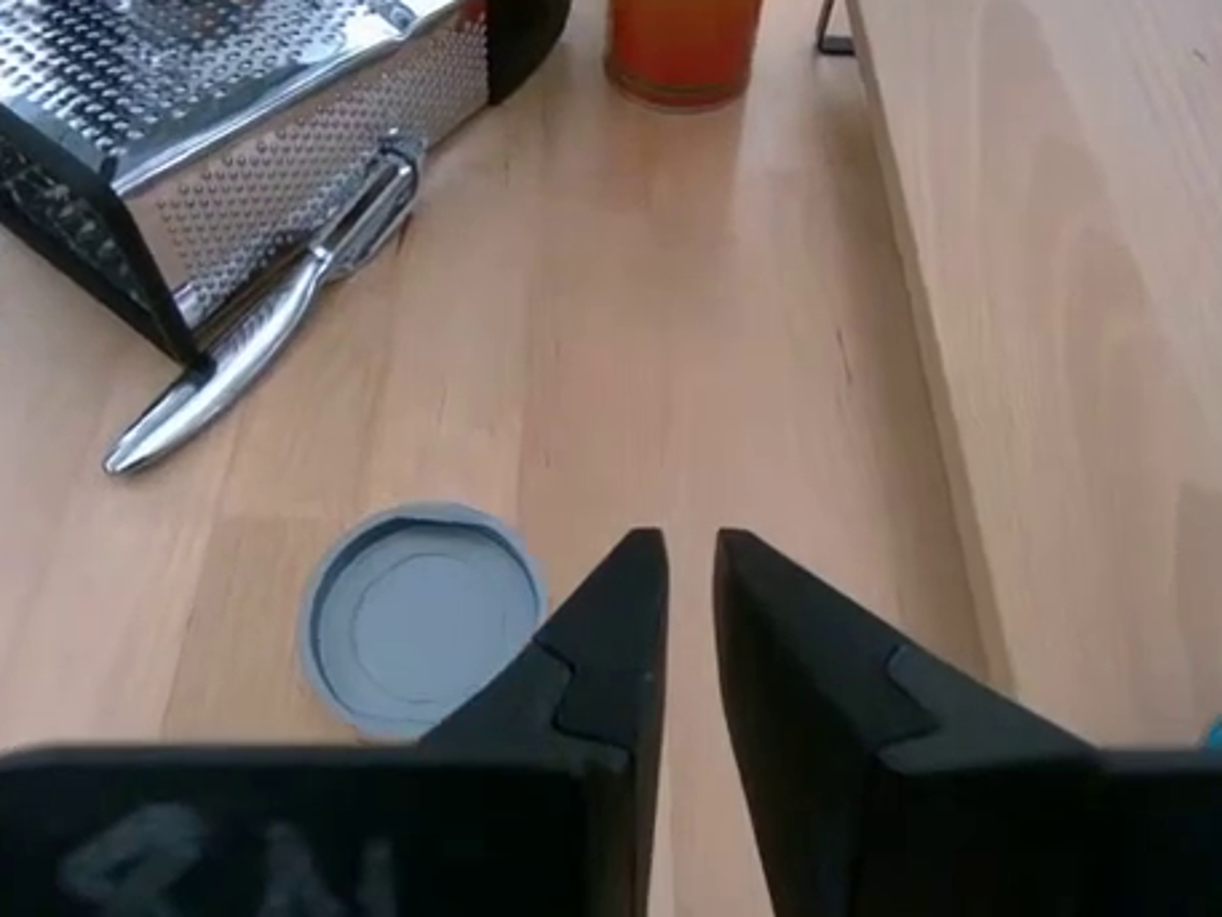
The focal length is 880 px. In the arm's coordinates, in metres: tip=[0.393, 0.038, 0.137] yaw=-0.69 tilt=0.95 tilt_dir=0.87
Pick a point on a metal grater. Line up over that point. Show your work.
Metal grater: at (188, 105)
Spot straight below the gripper: (640, 818)
Offset right in the image ≈ -0.142 m
Offset up in the image ≈ 0.190 m
Image right, in the arm's axes = (cos(yaw), sin(yaw)) = (cos(-0.69), sin(-0.69)) = (0.771, -0.637)
Image up, in the arm's axes = (-sin(yaw), cos(yaw)) = (0.637, 0.771)
Move = offset right * image right + offset up * image up = -0.142 * (0.771, -0.637) + 0.190 * (0.637, 0.771) = (0.012, 0.237) m
New position = tip + move = (0.393, 0.038) + (0.012, 0.237) = (0.405, 0.275) m
Distance to move = sqrt(0.012^2 + 0.237^2) = 0.237 m
Lined up before moving (within 0.02 m)? 0.237 >= 0.02, so no
